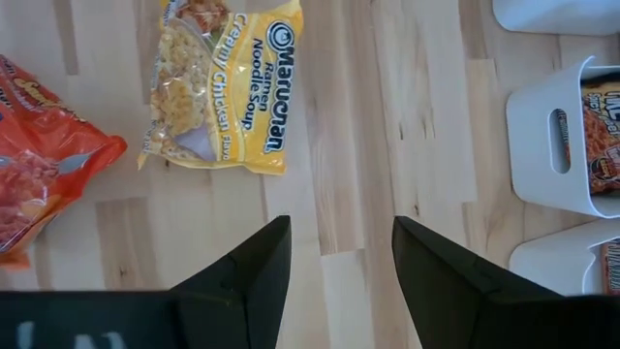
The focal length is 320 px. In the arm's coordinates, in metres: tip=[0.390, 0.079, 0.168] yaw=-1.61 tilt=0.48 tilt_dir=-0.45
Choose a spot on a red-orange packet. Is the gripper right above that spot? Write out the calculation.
Red-orange packet: at (56, 150)
Where the gripper would land: (288, 210)
Error right in the image ≈ -0.156 m
Error up in the image ≈ 0.041 m
Image right, in the arm's axes = (cos(yaw), sin(yaw)) = (cos(-1.61), sin(-1.61)) = (-0.039, -0.999)
Image up, in the arm's axes = (-sin(yaw), cos(yaw)) = (0.999, -0.039)
Move = error right × image right + error up × image up = -0.156 × (-0.039, -0.999) + 0.041 × (0.999, -0.039) = (0.047, 0.154) m
Target = tip + move = (0.390, 0.079) + (0.047, 0.154) = (0.437, 0.233) m
Distance to move = √(0.047² + 0.154²) = 0.161 m
Lined up (within 0.02 m)? 0.161 ≥ 0.02, so no
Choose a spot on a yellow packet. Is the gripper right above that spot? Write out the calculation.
Yellow packet: at (223, 72)
Where the gripper would land: (288, 210)
Error right in the image ≈ -0.054 m
Error up in the image ≈ 0.102 m
Image right, in the arm's axes = (cos(yaw), sin(yaw)) = (cos(-1.61), sin(-1.61)) = (-0.039, -0.999)
Image up, in the arm's axes = (-sin(yaw), cos(yaw)) = (0.999, -0.039)
Move = error right × image right + error up × image up = -0.054 × (-0.039, -0.999) + 0.102 × (0.999, -0.039) = (0.104, 0.050) m
Target = tip + move = (0.390, 0.079) + (0.104, 0.050) = (0.494, 0.129) m
Distance to move = √(0.104² + 0.050²) = 0.115 m
Lined up (within 0.02 m)? 0.115 ≥ 0.02, so no
